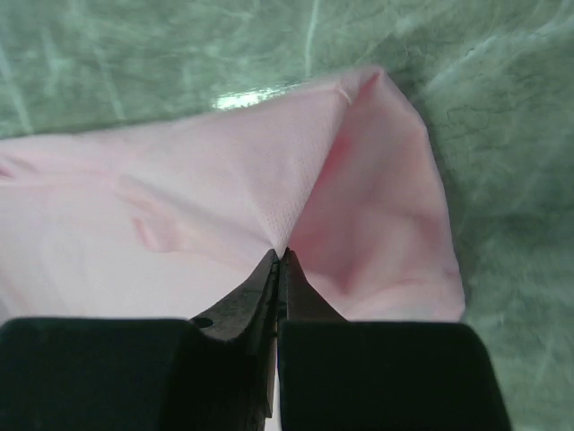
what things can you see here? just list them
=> a pink cloth, a green marbled surface, black gripper jaws
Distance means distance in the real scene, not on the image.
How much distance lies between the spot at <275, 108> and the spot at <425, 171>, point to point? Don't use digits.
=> Three inches.
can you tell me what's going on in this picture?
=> a black gripper is at a fold of a pale pink cloth lying on a green marbled surface.
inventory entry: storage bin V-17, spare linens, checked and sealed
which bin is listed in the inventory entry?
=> the entry lists storage bin V-17.
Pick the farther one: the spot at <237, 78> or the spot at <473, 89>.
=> The spot at <237, 78>.
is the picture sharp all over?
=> no, it's blurry in places
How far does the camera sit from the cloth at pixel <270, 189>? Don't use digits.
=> Eight inches.
